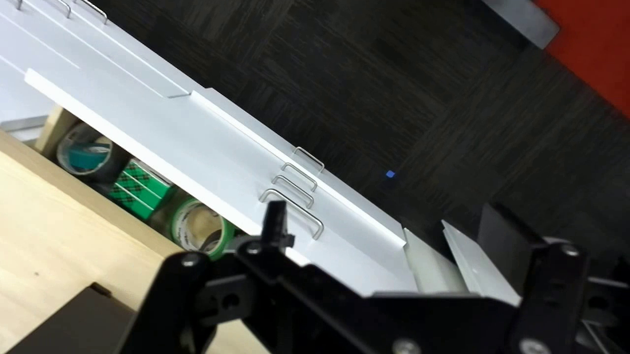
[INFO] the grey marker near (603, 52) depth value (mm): Not in this picture
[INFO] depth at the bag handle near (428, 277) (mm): No bag handle in view
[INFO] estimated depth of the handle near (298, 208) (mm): 545
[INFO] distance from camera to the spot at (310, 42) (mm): 1188
